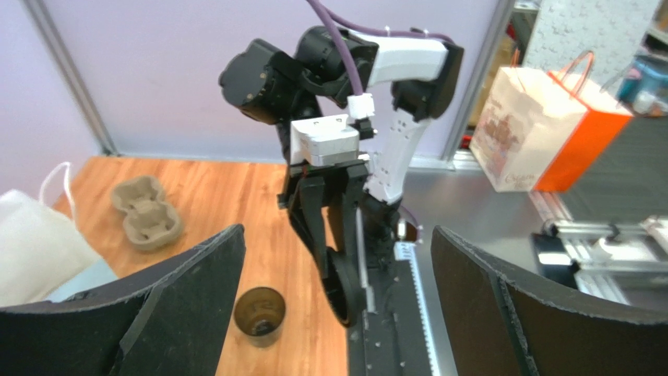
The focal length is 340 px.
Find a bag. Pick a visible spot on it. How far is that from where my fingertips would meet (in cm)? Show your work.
Where the fingertips would meet: pixel (337, 234), depth ≈ 14.9 cm
Bag: pixel (553, 119), depth ≈ 80.8 cm
Forward = object depth - fingertip depth = 80.8 - 14.9 = 65.9 cm
Right of the fingertips ≈ 51.7 cm
Down from the fingertips ≈ -19.2 cm
Total distance = √(forward² + right² + down²) = √(65.9² + 51.7² + (-19.2)²) = 85.9 cm
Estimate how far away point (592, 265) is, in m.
0.78
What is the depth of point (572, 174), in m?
0.96
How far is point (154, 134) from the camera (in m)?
0.98
